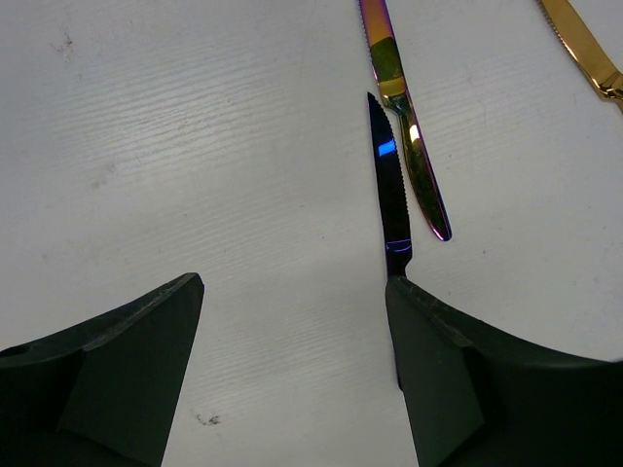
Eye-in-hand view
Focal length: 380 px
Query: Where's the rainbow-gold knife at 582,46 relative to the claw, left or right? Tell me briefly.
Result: The rainbow-gold knife at 582,46 is positioned to the gripper's right.
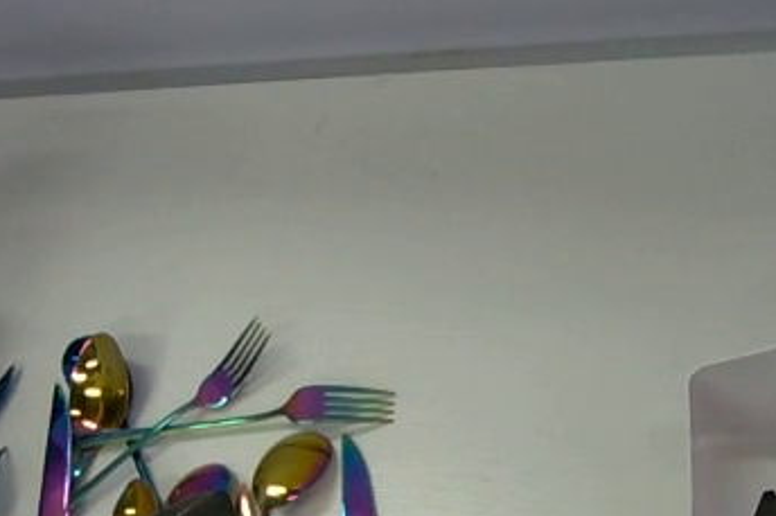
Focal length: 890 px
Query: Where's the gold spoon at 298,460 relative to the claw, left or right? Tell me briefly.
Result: The gold spoon at 298,460 is positioned to the gripper's left.
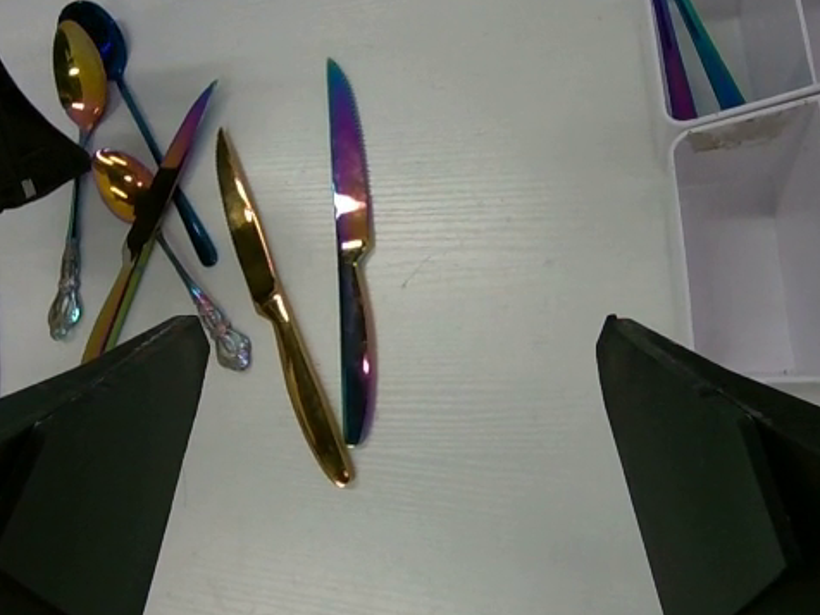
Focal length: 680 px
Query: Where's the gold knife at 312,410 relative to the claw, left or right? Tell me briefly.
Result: The gold knife at 312,410 is positioned to the gripper's left.
